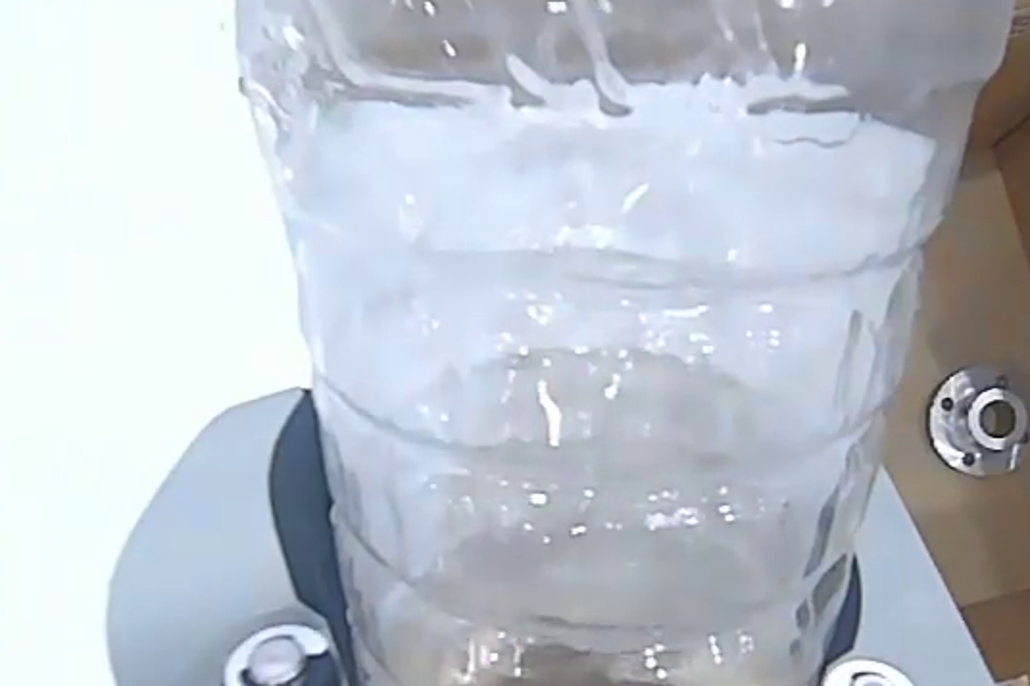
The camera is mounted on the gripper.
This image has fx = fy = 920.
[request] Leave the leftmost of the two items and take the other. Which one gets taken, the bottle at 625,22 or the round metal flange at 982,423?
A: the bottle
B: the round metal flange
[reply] B
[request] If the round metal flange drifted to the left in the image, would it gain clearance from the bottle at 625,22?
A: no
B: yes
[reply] A
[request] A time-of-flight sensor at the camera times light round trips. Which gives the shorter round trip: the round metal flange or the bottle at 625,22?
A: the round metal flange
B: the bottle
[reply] B
